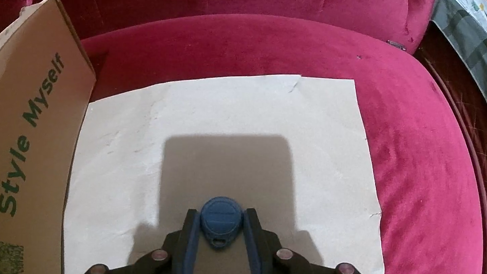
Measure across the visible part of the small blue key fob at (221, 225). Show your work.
Real span ~ 3.2 cm
Edge pixels: (221, 196), (221, 249)
Span in the image = 249 - 196 = 53 px
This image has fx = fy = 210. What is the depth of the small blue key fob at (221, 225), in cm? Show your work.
Depth = focal length * real span / span in the image = 210 * 3.2 / 53 = 12.7 cm
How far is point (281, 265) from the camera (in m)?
0.071
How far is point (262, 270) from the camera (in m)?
0.071
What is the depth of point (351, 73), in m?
0.181
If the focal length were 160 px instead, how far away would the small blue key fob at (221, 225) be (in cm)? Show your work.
Depth = focal length * real span / span in the image = 160 * 3.2 / 53 = 9.7 cm
